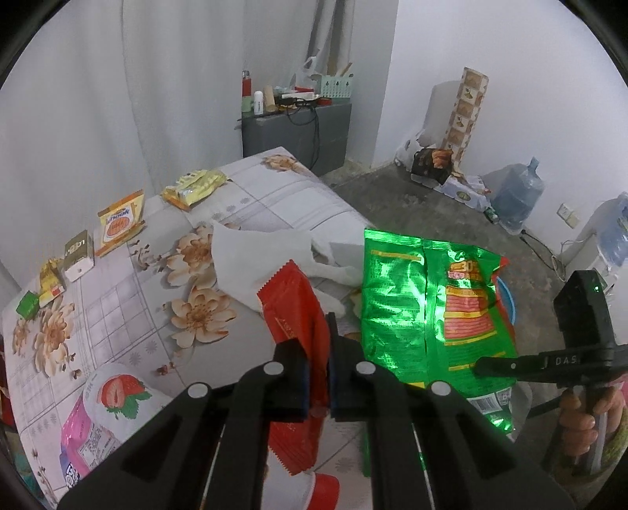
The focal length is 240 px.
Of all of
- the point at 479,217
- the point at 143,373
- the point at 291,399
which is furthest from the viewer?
the point at 479,217

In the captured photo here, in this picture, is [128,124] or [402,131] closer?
[128,124]

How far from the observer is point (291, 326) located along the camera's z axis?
10.8cm

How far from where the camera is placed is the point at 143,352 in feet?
0.635

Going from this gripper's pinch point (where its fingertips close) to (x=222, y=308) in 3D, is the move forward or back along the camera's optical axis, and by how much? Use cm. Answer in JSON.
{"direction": "forward", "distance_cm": 10.4}

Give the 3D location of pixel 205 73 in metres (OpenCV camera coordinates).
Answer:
(-0.385, -0.685, 0.604)

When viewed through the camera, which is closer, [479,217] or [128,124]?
[128,124]

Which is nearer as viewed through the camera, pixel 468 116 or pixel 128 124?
pixel 128 124

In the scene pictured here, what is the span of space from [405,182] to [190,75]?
1.236 meters

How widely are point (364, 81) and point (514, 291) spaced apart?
130.7 centimetres

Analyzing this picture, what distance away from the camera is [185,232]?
11.89 inches

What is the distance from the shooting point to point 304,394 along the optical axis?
0.073 meters

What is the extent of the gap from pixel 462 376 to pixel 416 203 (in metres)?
1.156

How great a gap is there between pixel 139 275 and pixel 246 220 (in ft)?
0.538

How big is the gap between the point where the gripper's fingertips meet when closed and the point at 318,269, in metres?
0.133

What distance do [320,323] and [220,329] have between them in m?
0.148

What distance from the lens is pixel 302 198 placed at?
35.1 cm

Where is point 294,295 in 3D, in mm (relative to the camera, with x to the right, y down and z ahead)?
(-9, 15, 115)

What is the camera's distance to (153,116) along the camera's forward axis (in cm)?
57.9

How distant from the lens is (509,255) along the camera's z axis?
0.984 metres

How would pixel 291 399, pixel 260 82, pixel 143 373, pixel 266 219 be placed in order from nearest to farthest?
1. pixel 291 399
2. pixel 143 373
3. pixel 266 219
4. pixel 260 82

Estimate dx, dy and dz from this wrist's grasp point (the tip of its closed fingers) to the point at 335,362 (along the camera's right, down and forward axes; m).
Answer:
(0.009, 0.004, -0.043)

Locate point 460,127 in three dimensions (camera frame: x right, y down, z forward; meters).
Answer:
(0.882, -0.808, 1.066)

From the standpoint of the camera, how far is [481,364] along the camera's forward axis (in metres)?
0.174

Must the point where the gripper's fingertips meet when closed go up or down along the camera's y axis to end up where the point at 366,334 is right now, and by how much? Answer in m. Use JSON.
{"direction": "down", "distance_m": 0.033}

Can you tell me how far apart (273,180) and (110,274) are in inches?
11.65

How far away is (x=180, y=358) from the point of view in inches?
7.71
